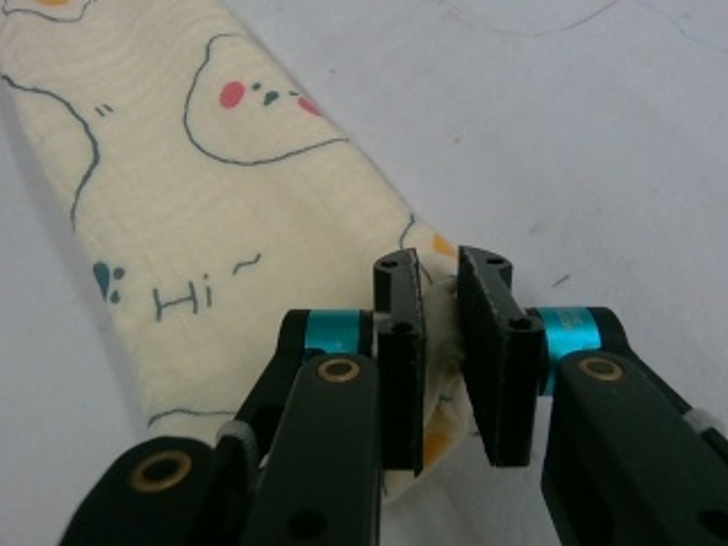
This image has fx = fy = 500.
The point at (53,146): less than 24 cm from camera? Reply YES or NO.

YES.

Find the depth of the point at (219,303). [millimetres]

Depth: 112 mm.

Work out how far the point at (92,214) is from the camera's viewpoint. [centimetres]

It's roughly 13.5 cm from the lens.

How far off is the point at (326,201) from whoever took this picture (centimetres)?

11.8 cm from the camera.

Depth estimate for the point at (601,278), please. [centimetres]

Depth: 11.1 cm.

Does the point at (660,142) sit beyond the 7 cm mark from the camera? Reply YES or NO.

YES.

